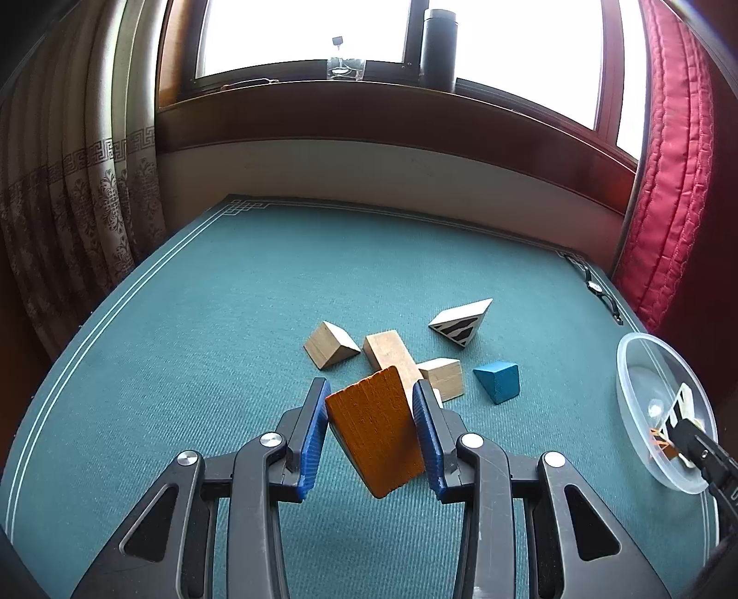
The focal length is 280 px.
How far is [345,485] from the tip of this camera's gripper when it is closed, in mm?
74

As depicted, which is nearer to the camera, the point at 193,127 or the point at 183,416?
the point at 183,416

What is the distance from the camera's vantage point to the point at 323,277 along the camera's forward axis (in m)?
0.31

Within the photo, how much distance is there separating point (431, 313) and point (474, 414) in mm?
116

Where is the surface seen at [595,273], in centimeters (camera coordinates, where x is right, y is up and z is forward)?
(44.5, 7.6, 42.2)

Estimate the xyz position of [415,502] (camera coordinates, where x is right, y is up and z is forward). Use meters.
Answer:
(0.028, -0.115, 0.141)

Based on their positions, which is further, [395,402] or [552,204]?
[552,204]

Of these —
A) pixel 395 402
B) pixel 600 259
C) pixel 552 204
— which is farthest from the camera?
pixel 600 259

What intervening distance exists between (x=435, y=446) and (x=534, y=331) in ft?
0.85

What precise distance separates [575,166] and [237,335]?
2.053 feet

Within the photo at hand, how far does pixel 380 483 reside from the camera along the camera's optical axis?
0.338 feet

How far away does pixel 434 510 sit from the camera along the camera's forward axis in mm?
137

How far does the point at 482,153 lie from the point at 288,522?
0.56m

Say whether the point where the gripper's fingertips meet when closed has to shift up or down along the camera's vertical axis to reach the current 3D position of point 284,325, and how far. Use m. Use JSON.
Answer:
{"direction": "up", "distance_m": 0.022}

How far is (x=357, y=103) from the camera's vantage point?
38.6cm

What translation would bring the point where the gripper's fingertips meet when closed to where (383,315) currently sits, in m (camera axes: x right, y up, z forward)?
(0.014, 0.031, 0.140)

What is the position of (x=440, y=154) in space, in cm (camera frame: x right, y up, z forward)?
(12.6, 27.6, 43.0)

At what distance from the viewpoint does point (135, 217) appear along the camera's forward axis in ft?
1.51

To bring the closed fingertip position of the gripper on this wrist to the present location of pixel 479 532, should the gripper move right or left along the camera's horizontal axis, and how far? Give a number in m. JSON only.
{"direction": "right", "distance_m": 0.023}

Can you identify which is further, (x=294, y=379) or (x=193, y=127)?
(x=193, y=127)

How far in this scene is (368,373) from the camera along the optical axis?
0.709ft

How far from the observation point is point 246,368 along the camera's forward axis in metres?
0.20

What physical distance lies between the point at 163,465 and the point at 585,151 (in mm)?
738

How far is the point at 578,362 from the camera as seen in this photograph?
0.24m

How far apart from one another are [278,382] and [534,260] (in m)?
0.43

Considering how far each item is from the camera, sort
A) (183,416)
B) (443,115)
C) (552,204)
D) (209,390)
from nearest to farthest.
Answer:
(183,416) < (209,390) < (443,115) < (552,204)

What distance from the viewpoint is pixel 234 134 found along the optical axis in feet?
1.38
